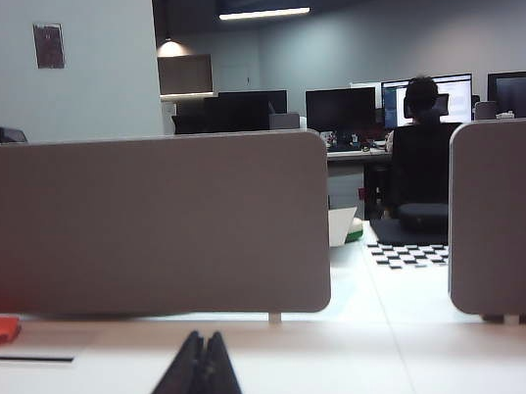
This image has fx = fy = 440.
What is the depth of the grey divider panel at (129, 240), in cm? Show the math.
True span ≈ 33.2 cm
Opposite edges: (127, 140), (131, 316)
Span in pixels = √((131 − 127)² + (316 − 140)²) = 176 px
Depth = focal length × true span / span in pixels = 440 × 33.2 / 176 = 83.0 cm
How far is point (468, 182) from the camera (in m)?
0.718
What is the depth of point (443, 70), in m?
5.303
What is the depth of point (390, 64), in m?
5.495
